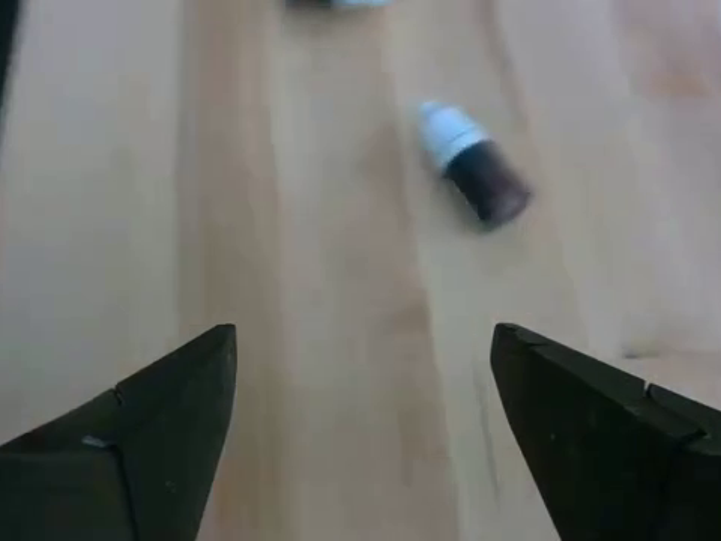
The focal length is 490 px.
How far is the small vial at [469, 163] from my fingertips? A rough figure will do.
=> About 3 inches
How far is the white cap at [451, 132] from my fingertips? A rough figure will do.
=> About 3 inches
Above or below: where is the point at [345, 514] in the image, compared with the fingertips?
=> Below
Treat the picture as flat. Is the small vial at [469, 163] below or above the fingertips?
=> Above
